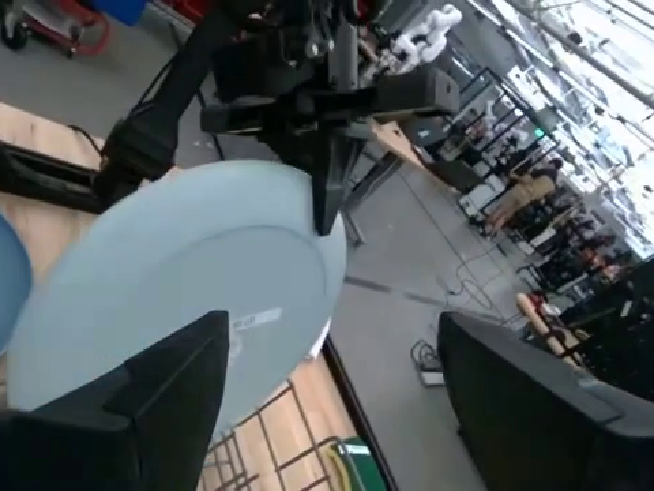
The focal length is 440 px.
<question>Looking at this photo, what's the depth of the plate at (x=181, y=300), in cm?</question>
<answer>25.5 centimeters</answer>
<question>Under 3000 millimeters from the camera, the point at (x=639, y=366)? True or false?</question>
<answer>true</answer>
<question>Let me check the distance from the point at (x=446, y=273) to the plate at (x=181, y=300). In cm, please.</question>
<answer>438.8 centimeters</answer>
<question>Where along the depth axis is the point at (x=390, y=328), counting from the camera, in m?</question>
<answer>2.889 meters</answer>
